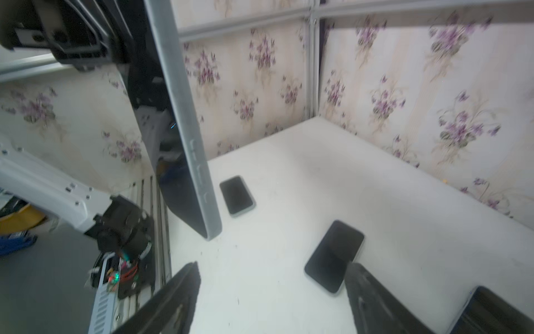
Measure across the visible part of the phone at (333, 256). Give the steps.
True size: about 14.1 cm
Opposite edges: (319, 284), (350, 226)
Apparent size = sqrt((350 - 319)^2 + (284 - 226)^2) = 66 px
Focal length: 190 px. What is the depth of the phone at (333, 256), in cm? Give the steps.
Distance = focal length * true size / apparent size = 190 * 14.1 / 66 = 40.6 cm
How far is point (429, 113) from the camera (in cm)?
52.3
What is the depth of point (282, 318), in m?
0.331
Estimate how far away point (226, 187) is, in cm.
59.3
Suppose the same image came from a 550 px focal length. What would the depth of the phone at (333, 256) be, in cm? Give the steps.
Distance = focal length * true size / apparent size = 550 * 14.1 / 66 = 117.5 cm
